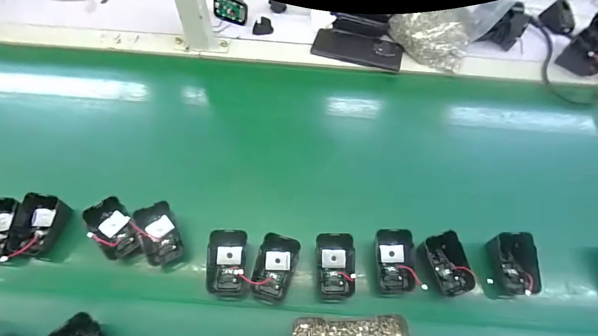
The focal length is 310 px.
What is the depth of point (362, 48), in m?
0.566
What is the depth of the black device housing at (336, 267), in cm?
36.6
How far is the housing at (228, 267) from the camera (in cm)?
35.9
